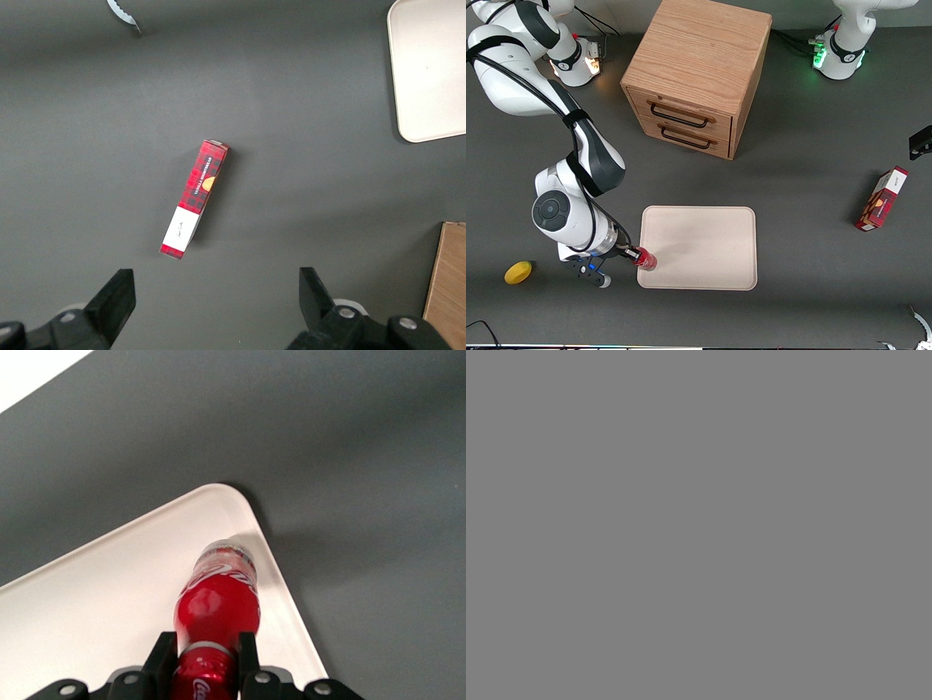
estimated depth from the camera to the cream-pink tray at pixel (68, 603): 352 mm
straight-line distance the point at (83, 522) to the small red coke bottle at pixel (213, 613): 226 mm
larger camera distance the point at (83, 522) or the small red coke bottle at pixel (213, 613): the point at (83, 522)
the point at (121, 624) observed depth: 344 mm
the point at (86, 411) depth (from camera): 333 mm
